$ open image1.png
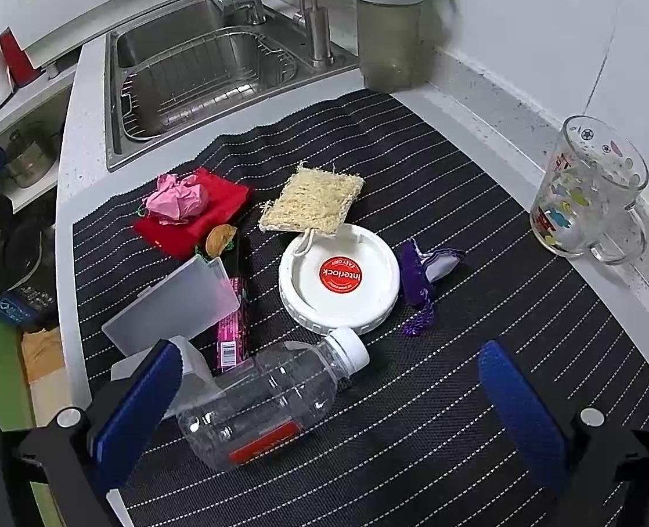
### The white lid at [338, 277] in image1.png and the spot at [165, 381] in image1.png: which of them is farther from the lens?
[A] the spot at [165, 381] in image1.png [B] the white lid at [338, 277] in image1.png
[B]

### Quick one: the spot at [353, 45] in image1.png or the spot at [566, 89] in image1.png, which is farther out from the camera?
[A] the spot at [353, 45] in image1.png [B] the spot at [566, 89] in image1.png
[A]

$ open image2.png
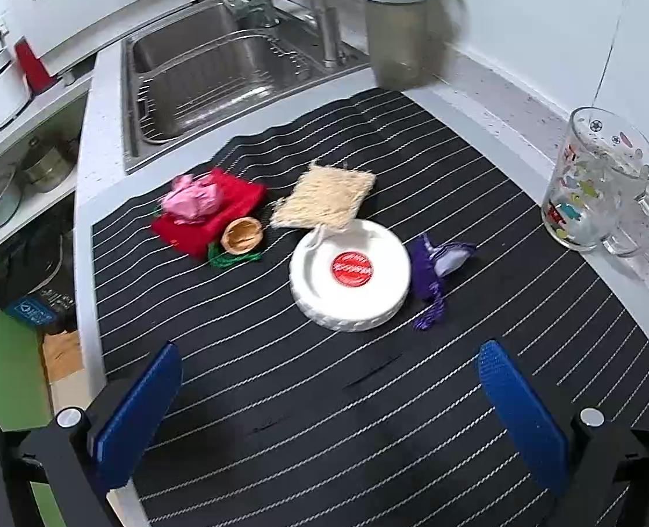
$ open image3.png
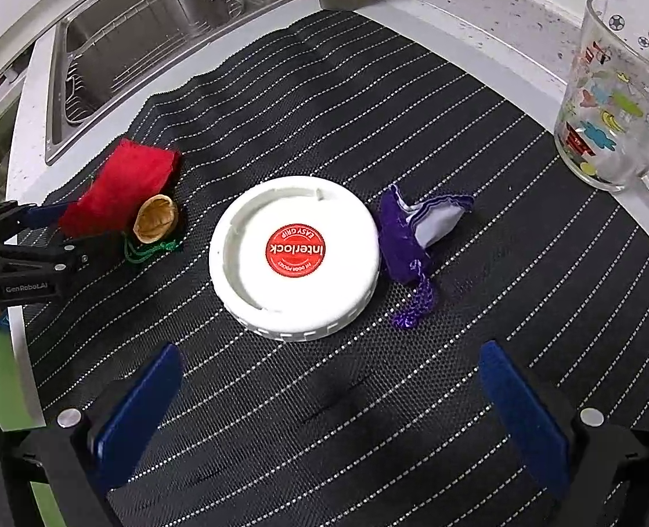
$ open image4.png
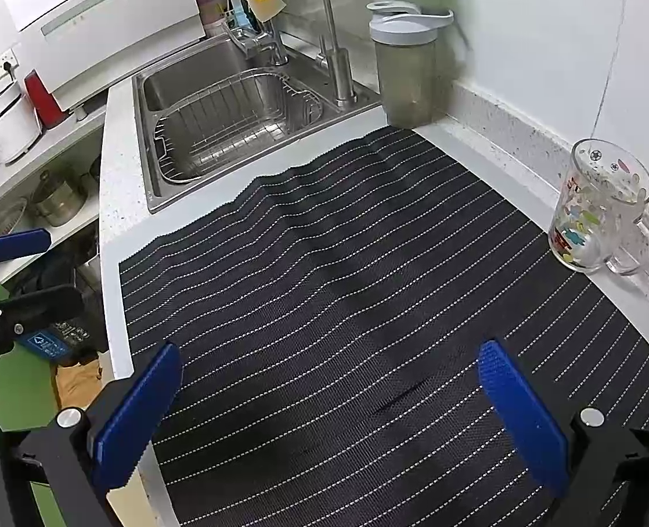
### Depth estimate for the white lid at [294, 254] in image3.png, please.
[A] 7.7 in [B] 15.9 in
[A]

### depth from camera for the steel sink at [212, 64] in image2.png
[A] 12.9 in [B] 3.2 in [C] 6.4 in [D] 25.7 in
[D]

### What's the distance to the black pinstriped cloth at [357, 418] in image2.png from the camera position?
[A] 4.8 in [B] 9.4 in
[B]

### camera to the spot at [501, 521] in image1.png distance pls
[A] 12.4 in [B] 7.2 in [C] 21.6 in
[B]

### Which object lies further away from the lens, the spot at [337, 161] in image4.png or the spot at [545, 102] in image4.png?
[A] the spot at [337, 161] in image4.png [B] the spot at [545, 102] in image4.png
[A]

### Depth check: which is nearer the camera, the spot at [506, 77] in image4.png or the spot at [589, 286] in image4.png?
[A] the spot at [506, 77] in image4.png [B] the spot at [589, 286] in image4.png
[B]

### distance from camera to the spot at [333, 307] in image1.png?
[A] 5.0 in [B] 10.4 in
[B]

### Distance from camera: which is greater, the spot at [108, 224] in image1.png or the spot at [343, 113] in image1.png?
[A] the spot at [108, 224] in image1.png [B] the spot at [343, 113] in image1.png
[B]

